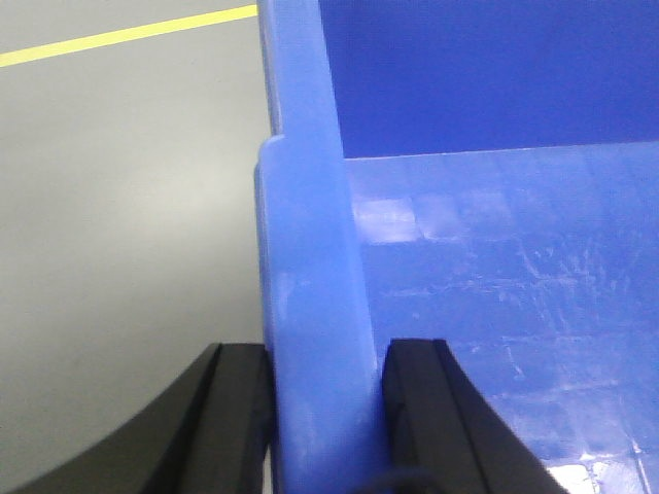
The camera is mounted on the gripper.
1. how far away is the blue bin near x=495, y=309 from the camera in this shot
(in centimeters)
29.1 centimeters, roughly.
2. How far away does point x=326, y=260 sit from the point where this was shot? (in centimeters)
The depth is 11.0 centimeters.
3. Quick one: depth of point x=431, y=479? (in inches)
2.7 inches or so.
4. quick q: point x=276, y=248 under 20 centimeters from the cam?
Yes.
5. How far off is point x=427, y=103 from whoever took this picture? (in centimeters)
Estimated at 27.7 centimeters.
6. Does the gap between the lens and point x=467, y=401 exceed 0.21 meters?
No.
